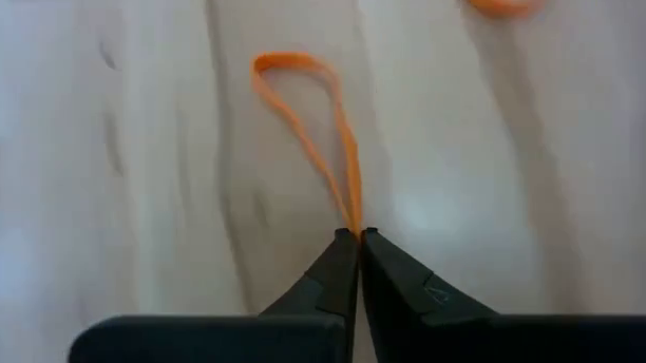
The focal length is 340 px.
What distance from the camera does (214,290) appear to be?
0.372ft

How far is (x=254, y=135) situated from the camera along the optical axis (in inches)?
4.82

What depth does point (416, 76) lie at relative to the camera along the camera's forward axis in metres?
0.125

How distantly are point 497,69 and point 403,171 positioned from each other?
0.053 m

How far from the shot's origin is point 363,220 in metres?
0.116

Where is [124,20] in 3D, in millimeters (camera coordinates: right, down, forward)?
(-77, -62, 132)

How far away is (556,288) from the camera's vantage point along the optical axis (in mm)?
110

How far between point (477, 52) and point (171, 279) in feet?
0.444

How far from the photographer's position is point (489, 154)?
0.119m

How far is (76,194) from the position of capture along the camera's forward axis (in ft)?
0.395

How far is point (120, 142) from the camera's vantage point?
123 millimetres

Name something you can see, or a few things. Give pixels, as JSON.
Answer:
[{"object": "orange rubber band", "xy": [303, 108]}]

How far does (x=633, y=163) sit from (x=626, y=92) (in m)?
0.026

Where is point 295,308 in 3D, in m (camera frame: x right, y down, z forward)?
(-0.005, 0.022, 0.060)

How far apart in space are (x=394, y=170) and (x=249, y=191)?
0.051m
